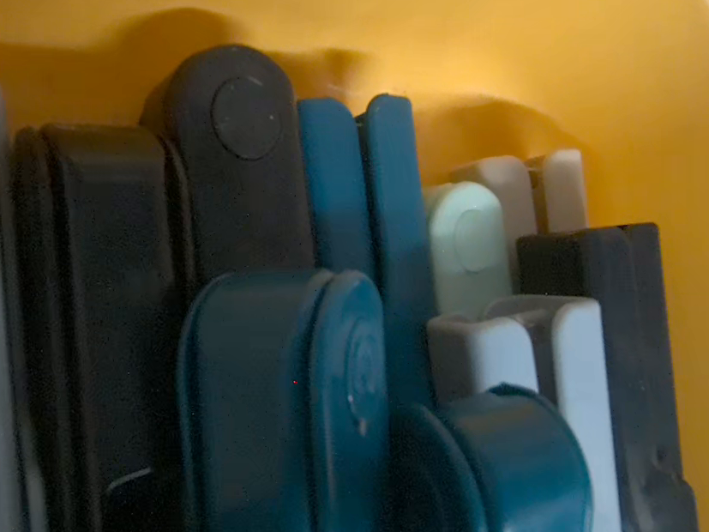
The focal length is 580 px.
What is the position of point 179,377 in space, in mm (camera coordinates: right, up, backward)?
(-30, -17, -95)

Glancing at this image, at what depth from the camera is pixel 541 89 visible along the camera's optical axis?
19.3 cm

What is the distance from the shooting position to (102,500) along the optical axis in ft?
0.301

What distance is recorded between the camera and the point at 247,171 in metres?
0.117

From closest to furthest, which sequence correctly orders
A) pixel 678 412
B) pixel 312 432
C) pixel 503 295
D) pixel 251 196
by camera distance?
pixel 312 432 → pixel 251 196 → pixel 503 295 → pixel 678 412

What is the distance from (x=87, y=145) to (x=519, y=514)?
0.092 meters

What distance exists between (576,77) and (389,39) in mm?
64

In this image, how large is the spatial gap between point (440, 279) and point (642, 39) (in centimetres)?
8.5

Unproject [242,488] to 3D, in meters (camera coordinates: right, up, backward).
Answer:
(-0.017, -0.031, -0.088)

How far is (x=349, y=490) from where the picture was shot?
0.291 feet

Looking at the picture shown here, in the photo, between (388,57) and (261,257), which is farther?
(388,57)

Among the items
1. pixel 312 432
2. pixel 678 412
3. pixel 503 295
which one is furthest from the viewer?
pixel 678 412

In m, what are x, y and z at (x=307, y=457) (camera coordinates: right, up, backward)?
(-0.007, -0.026, -0.085)

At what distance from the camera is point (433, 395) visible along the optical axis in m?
0.144

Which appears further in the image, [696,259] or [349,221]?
[696,259]

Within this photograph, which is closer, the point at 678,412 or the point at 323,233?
the point at 323,233

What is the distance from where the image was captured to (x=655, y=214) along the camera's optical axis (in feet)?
0.607

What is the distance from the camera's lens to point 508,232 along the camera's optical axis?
17.0cm

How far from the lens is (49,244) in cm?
9.0

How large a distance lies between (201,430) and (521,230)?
11.3 cm

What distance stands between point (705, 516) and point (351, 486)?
0.144 m

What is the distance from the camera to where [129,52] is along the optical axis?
12.2cm

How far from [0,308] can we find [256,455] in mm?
44
